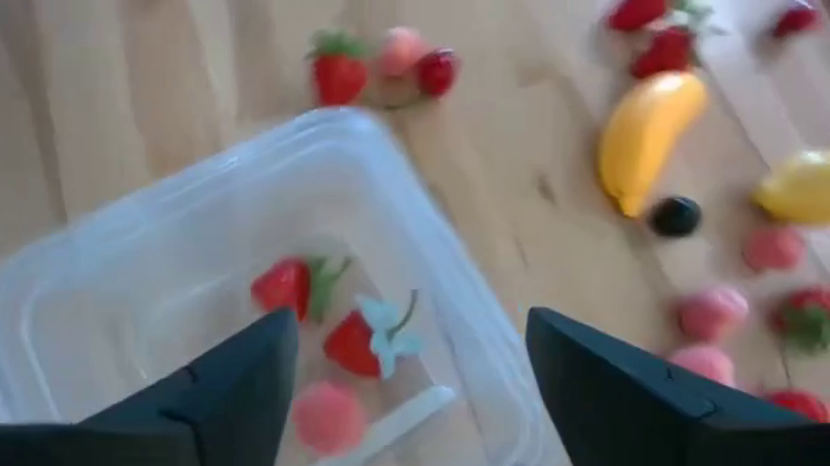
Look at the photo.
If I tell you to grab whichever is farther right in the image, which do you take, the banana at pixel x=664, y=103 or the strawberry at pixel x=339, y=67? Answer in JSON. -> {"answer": "the banana"}
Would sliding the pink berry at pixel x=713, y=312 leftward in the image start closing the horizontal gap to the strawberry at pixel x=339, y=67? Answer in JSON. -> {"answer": "yes"}
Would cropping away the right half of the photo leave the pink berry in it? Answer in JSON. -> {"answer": "no"}
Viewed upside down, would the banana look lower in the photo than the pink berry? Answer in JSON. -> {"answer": "yes"}
